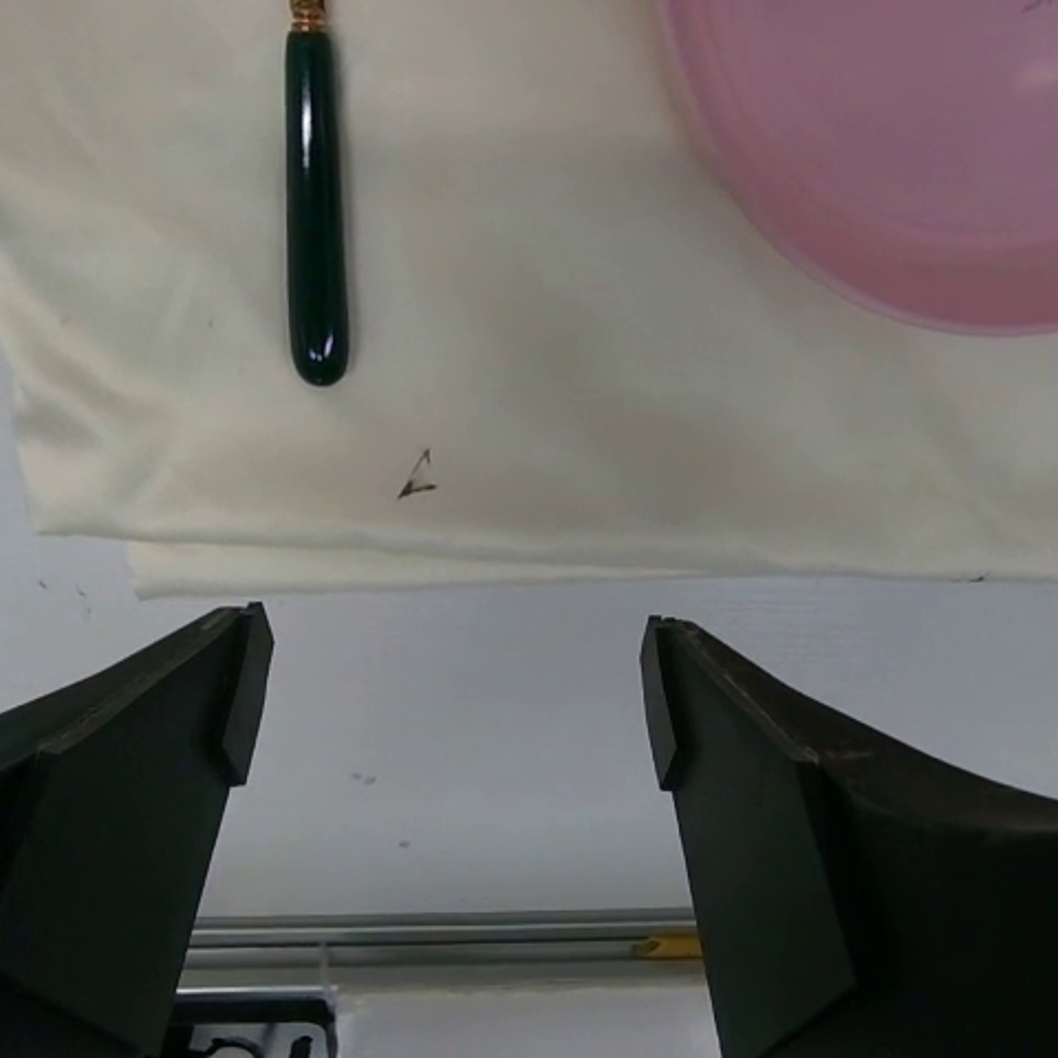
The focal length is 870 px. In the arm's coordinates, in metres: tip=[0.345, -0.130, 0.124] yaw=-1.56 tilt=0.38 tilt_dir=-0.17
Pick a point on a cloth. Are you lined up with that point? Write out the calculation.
Cloth: at (629, 391)
Where the gripper would land: (440, 412)
Gap right in the picture ≈ 0.053 m
Gap up in the picture ≈ 0.005 m
Picture right, in the arm's axes = (cos(yaw), sin(yaw)) = (cos(-1.56), sin(-1.56)) = (0.011, -1.000)
Picture up, in the arm's axes = (-sin(yaw), cos(yaw)) = (1.000, 0.011)
Move = gap right × picture right + gap up × picture up = 0.053 × (0.011, -1.000) + 0.005 × (1.000, 0.011) = (0.006, -0.053) m
New position = tip + move = (0.345, -0.130) + (0.006, -0.053) = (0.351, -0.183) m
Distance to move = √(0.006² + (-0.053)²) = 0.053 m
Lined up (within 0.02 m)? 0.053 ≥ 0.02, so no
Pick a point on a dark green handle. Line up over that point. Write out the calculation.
Dark green handle: at (311, 82)
Where the gripper would land: (440, 412)
Gap right in the picture ≈ -0.027 m
Gap up in the picture ≈ 0.082 m
Picture right, in the arm's axes = (cos(yaw), sin(yaw)) = (cos(-1.56), sin(-1.56)) = (0.011, -1.000)
Picture up, in the arm's axes = (-sin(yaw), cos(yaw)) = (1.000, 0.011)
Move = gap right × picture right + gap up × picture up = -0.027 × (0.011, -1.000) + 0.082 × (1.000, 0.011) = (0.082, 0.028) m
New position = tip + move = (0.345, -0.130) + (0.082, 0.028) = (0.427, -0.102) m
Distance to move = √(0.082² + 0.028²) = 0.087 m
Lined up before moving (within 0.02 m)? 0.087 ≥ 0.02, so no
